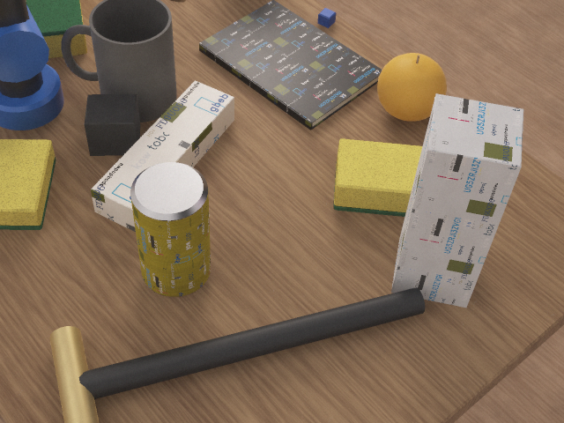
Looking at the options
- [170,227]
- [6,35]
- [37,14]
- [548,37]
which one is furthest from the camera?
[548,37]

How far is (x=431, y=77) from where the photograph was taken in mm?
910

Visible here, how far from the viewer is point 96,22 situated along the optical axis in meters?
0.896

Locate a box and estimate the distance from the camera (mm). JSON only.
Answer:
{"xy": [166, 144], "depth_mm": 869}

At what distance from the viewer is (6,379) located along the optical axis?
73.2cm

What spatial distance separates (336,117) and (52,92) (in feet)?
1.027

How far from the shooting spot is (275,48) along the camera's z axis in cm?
101.1

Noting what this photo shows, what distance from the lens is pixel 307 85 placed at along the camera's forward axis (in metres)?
0.973

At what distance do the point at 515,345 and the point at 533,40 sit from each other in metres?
1.482

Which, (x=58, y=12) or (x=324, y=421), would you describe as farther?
(x=58, y=12)

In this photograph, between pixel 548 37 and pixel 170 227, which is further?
pixel 548 37

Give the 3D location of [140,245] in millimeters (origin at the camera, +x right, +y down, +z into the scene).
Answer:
(-125, 30, 750)

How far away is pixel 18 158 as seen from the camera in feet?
2.803

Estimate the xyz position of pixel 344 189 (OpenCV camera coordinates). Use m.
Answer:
(0.062, -0.022, 0.843)

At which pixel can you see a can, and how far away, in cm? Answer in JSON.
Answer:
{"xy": [172, 228], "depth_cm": 71.0}

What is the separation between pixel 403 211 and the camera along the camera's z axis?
0.861m

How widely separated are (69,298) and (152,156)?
16.8 cm

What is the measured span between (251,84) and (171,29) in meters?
0.129

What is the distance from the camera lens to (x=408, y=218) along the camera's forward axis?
751 millimetres
